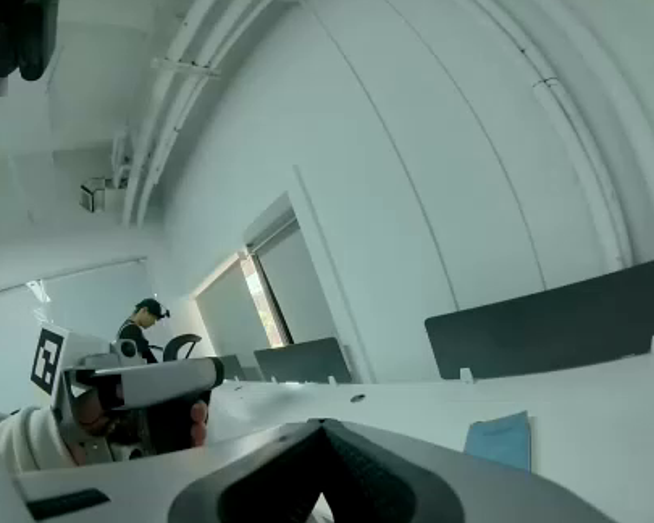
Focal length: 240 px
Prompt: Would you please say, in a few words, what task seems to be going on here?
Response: Operating a hand-held gripper at a table

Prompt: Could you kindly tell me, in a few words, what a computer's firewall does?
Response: Filters network traffic

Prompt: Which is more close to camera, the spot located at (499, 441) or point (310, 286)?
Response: spot located at (499, 441)

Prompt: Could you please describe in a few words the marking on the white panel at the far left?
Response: A black-and-white square marker pattern

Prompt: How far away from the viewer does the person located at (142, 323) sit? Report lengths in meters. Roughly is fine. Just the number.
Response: 1.5

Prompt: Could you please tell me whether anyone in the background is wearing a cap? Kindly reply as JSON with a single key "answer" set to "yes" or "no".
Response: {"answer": "yes"}

